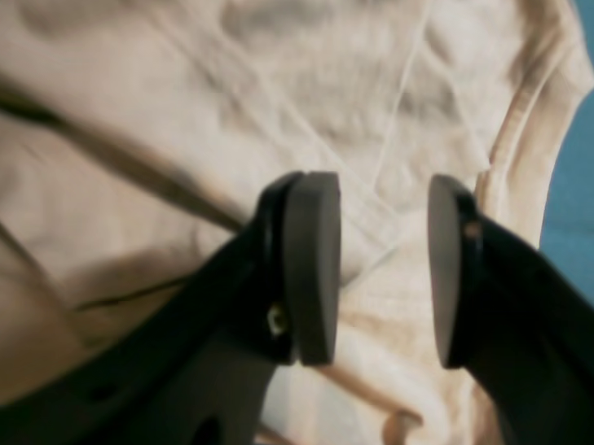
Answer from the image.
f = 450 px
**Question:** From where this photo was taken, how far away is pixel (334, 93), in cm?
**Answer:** 16.3 cm or so.

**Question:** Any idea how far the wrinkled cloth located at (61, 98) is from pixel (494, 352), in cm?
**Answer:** About 16.0 cm, straight-line.

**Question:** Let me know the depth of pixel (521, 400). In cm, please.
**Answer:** Roughly 6.9 cm.

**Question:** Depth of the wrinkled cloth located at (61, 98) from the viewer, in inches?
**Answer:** Around 6.6 in.

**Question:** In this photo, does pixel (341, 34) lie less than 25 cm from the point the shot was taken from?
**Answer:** Yes

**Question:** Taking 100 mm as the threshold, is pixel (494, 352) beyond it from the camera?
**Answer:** No

